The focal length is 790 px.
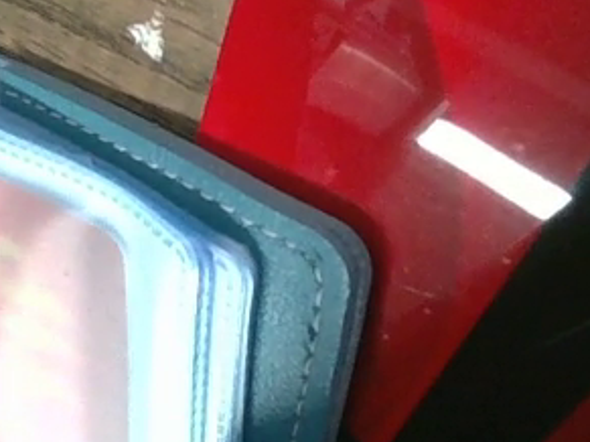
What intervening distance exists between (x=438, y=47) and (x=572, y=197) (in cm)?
1.6

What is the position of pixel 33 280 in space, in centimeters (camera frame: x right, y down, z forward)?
(-3.3, 0.8, 10.0)

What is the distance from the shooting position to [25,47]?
0.10m

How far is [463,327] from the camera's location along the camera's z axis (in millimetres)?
75

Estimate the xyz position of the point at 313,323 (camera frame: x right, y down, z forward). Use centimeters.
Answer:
(0.2, 1.0, 8.0)

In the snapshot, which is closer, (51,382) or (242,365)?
(242,365)

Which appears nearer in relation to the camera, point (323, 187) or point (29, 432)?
point (323, 187)

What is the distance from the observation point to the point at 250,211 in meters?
0.08

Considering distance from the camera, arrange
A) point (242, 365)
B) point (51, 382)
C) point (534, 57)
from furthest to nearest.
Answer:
point (51, 382) > point (242, 365) > point (534, 57)

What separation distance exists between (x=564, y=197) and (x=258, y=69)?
3.2 centimetres

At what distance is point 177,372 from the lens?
9.1 cm

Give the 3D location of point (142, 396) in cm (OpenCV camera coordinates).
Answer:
(-1.9, 2.1, 9.7)

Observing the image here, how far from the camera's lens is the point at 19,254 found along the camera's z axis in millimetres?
100

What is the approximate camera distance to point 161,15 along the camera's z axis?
84 mm

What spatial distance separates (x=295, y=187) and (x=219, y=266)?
0.01 meters

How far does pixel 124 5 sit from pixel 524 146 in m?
0.05

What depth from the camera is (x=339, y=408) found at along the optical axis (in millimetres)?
85

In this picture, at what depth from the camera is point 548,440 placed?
0.07 metres

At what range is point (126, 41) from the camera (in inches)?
3.51

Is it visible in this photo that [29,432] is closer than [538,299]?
No

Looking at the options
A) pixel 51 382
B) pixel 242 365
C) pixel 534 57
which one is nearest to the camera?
pixel 534 57

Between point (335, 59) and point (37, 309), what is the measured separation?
0.179 feet
